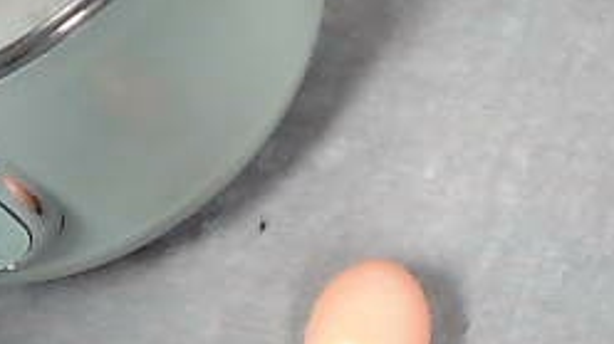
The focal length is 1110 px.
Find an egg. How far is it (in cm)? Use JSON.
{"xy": [370, 332], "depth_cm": 37.2}
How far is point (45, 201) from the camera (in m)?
0.37
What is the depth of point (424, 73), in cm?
45.3
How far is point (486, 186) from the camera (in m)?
0.42
